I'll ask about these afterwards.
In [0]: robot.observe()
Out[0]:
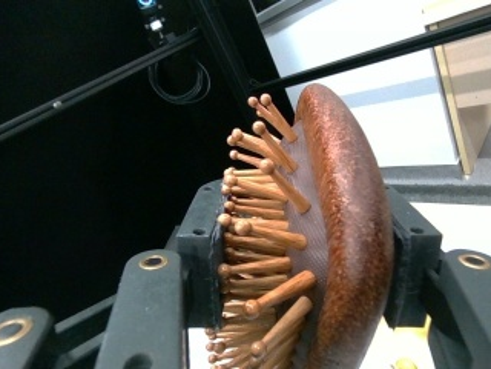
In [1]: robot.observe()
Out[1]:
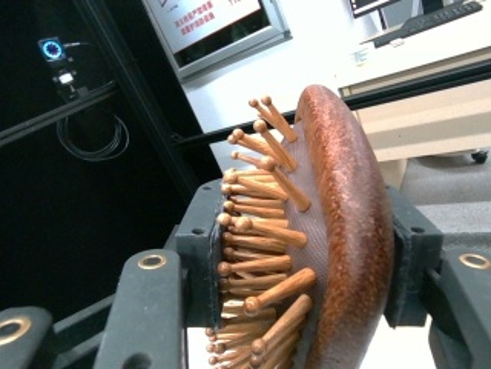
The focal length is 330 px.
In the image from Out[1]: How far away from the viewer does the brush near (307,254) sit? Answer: 0.3 ft
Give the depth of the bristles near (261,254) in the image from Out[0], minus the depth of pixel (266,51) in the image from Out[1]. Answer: -4.0 ft
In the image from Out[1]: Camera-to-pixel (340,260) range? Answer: 0.2 ft
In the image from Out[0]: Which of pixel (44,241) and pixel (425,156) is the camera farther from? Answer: Pixel (425,156)
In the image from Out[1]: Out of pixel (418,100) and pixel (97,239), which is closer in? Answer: Pixel (418,100)
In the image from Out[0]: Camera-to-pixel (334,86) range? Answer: 5.1 ft
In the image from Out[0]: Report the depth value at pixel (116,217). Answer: 4.4 ft
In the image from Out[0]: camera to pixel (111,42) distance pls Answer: 4.2 ft
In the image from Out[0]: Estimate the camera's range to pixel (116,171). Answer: 4.4 ft
